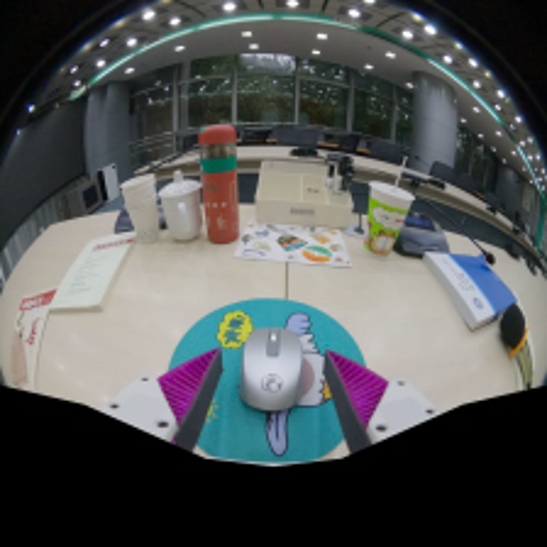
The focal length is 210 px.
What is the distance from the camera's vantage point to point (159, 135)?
11.601 feet

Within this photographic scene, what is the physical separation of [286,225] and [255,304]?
24.7 cm

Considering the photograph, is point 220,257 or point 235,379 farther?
point 220,257

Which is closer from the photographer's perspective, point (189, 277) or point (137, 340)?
point (137, 340)

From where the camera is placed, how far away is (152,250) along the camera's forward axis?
1.290ft

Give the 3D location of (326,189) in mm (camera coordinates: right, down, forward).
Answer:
(125, -201, 477)

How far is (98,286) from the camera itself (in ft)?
0.923

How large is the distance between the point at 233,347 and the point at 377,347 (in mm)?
176

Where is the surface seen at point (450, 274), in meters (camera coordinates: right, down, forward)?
(0.357, 0.004, 0.319)

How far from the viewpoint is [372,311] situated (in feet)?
0.926

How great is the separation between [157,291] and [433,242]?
1.901ft

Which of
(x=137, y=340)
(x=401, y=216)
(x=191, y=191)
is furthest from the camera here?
(x=191, y=191)

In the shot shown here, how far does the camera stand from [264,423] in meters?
0.164

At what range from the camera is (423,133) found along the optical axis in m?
2.374

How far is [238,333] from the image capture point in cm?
24.9

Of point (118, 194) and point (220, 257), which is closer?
point (220, 257)

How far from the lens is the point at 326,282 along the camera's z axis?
331 mm

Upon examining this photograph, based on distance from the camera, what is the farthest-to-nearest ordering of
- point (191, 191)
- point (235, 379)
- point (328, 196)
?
point (328, 196)
point (191, 191)
point (235, 379)

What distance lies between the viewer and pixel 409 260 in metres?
0.394

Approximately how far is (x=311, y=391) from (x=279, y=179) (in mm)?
462

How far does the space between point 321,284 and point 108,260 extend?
1.380 ft

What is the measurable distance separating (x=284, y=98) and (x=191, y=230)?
485.9cm

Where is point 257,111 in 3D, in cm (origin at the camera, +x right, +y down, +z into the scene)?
(-35.4, -352.8, 365.9)
